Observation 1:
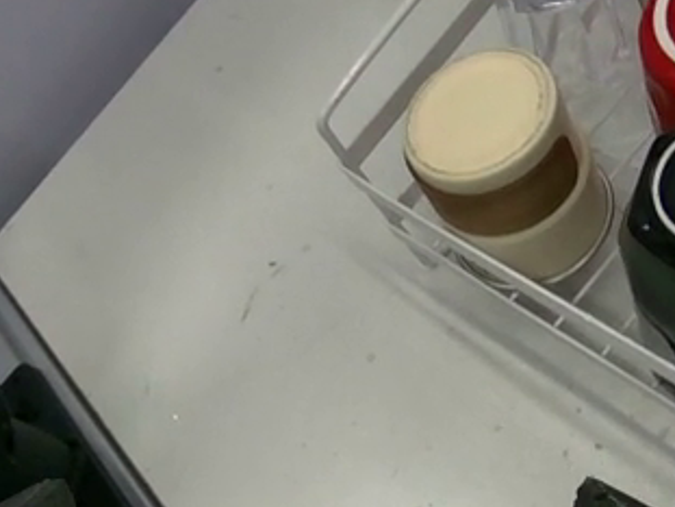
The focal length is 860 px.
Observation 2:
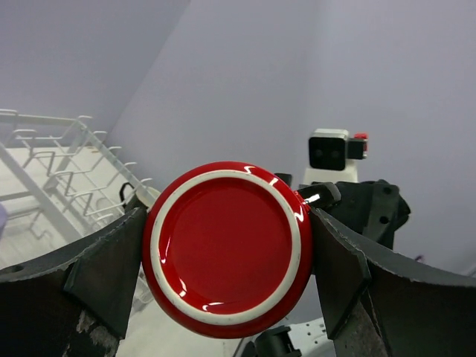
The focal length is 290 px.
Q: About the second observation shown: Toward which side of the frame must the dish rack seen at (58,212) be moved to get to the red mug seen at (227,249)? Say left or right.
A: right
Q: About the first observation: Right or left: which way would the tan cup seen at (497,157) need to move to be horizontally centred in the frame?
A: left
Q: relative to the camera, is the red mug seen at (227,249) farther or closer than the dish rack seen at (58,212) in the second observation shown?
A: closer
